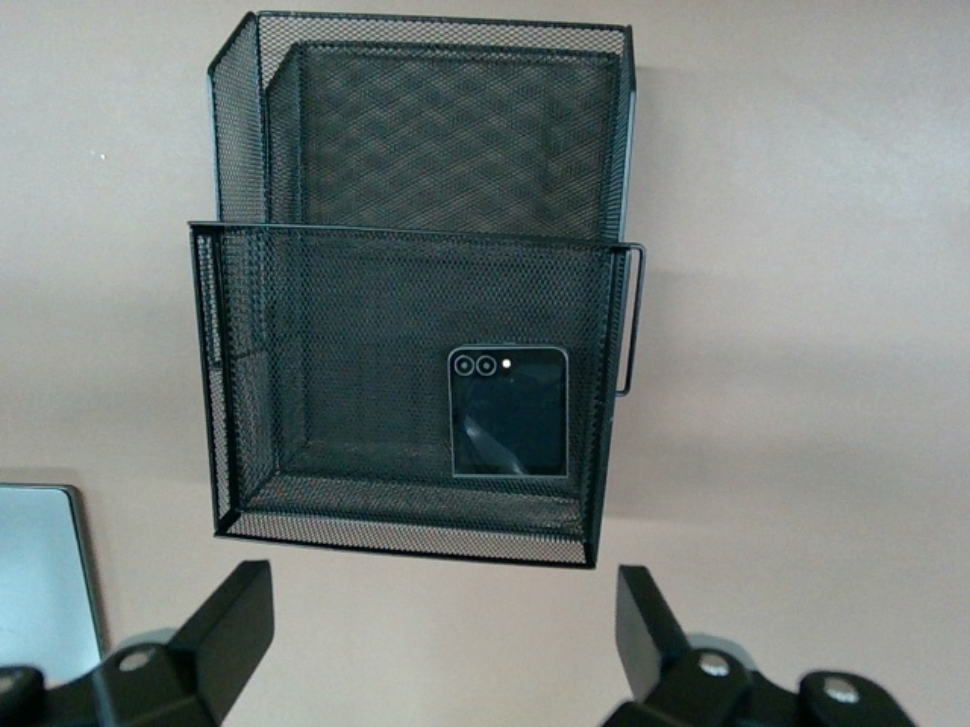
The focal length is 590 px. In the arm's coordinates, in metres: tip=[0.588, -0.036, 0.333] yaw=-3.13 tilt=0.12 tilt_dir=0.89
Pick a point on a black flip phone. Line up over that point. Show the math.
Black flip phone: pixel (506, 390)
Spot straight below the gripper: (492, 398)
Offset right in the image: about 0.009 m
Offset up in the image: about 0.005 m
Image right, in the arm's axes = (cos(yaw), sin(yaw)) = (cos(-3.13), sin(-3.13)) = (-1.000, -0.012)
Image up, in the arm's axes = (-sin(yaw), cos(yaw)) = (0.012, -1.000)
Move = offset right * image right + offset up * image up = 0.009 * (-1.000, -0.012) + 0.005 * (0.012, -1.000) = (-0.009, -0.005) m
Target = tip + move = (0.588, -0.036) + (-0.009, -0.005) = (0.579, -0.041) m
Length of the move = sqrt((-0.009)^2 + (-0.005)^2) = 0.010 m
Lined up to begin with (within 0.02 m)? 0.010 < 0.02, so yes
